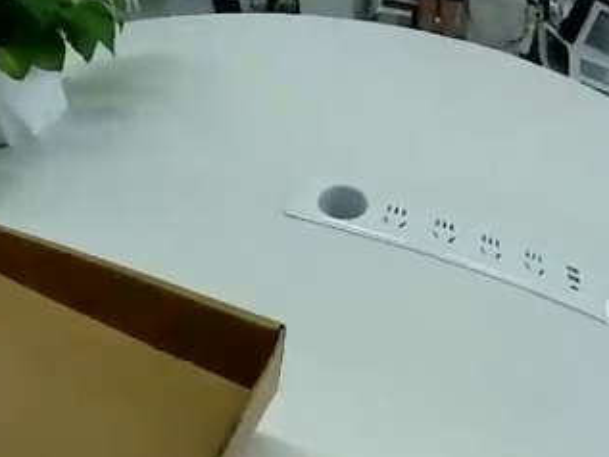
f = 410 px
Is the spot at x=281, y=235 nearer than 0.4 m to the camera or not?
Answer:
yes
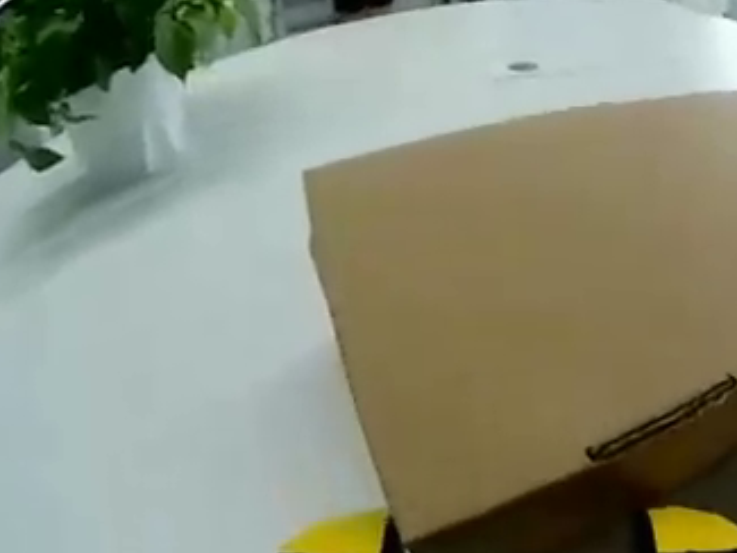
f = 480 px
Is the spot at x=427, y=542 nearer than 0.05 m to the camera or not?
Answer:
no
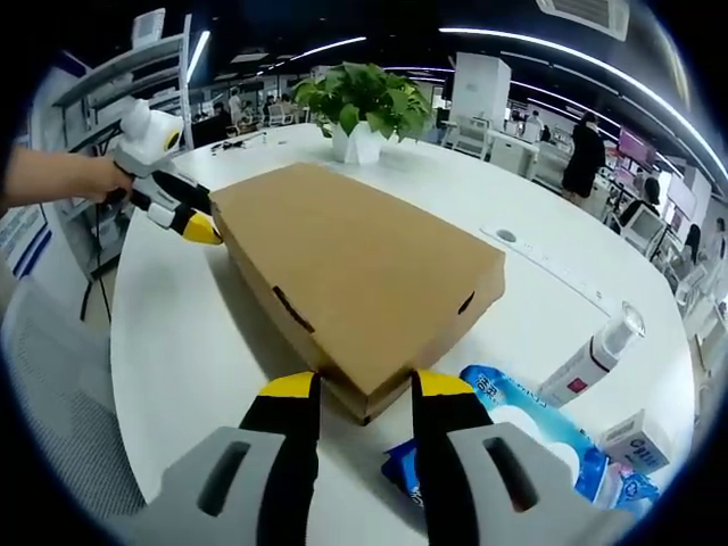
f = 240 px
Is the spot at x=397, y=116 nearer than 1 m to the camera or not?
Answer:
yes
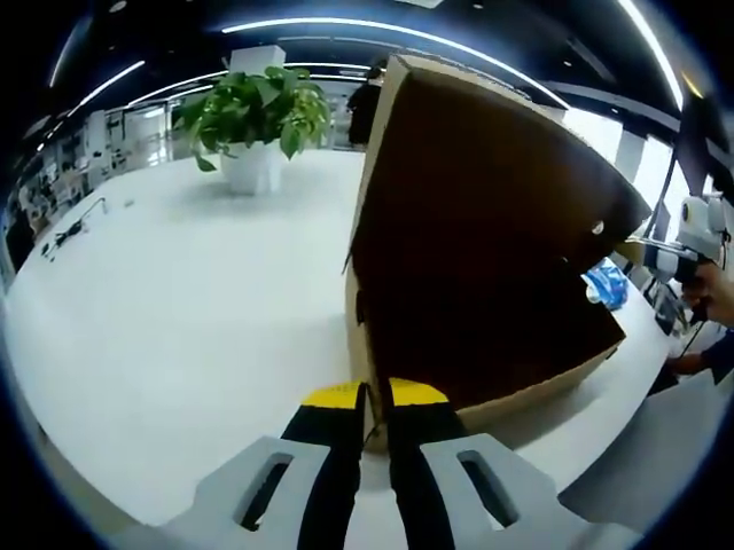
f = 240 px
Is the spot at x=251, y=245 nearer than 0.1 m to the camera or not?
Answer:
no
